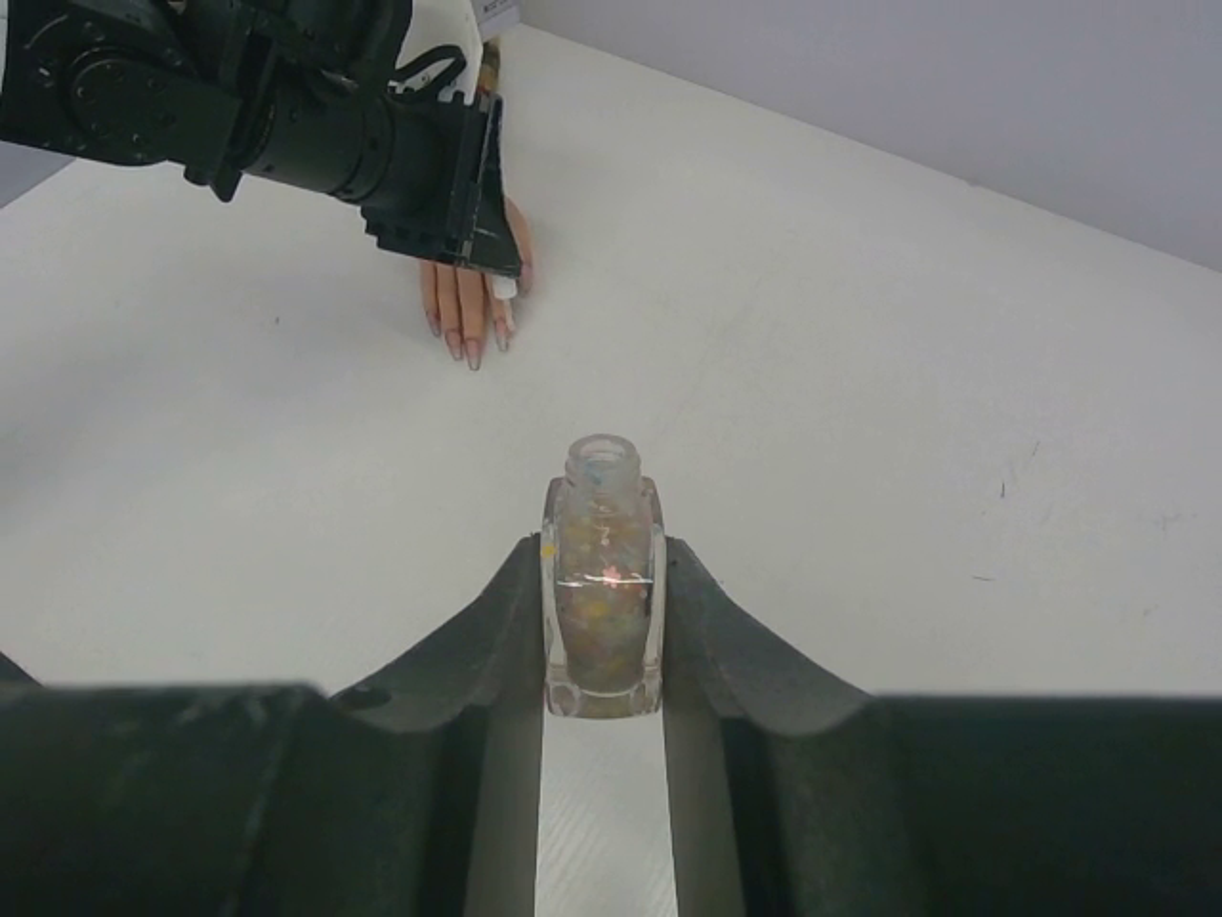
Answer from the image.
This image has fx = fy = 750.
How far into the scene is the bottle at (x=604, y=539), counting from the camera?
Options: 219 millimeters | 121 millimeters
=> 121 millimeters
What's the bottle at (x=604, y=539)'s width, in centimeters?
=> 1.9 centimeters
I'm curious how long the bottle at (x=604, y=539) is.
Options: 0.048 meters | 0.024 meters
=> 0.048 meters
